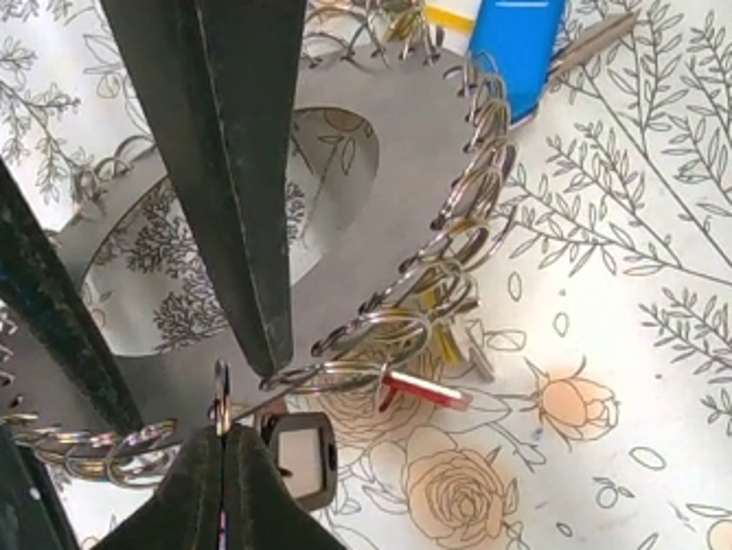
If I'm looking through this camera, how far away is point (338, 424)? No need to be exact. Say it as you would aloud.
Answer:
Twenty-five centimetres
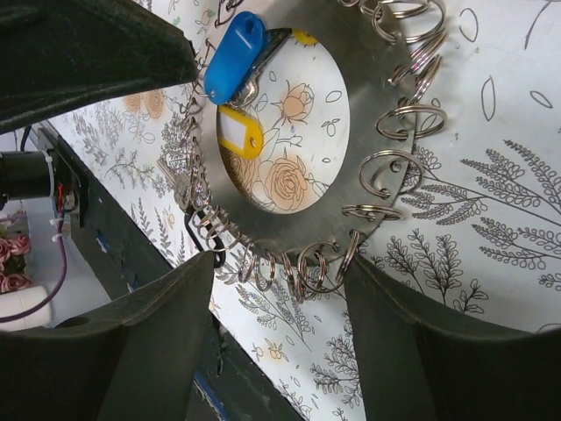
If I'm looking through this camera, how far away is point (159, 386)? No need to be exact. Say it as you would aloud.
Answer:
Nine centimetres
